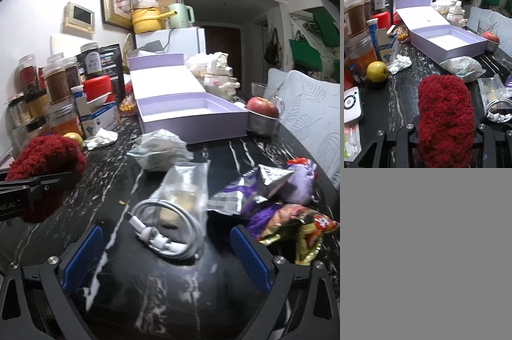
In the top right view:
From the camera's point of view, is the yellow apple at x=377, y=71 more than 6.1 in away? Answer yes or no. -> yes
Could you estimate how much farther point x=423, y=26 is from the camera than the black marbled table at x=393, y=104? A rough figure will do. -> 7 in
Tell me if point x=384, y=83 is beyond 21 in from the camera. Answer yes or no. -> no
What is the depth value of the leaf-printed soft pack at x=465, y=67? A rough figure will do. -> 8 in
